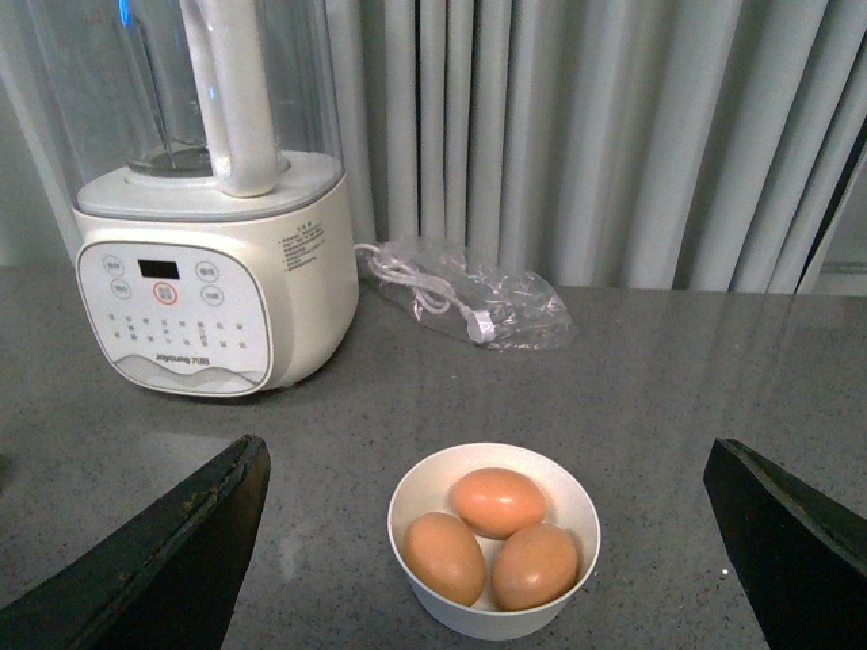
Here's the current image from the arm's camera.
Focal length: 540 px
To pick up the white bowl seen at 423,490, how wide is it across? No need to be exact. 12 cm
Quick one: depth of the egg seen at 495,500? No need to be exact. 32 cm
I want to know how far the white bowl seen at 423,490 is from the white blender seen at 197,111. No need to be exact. 32 cm
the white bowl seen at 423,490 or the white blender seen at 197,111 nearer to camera the white bowl
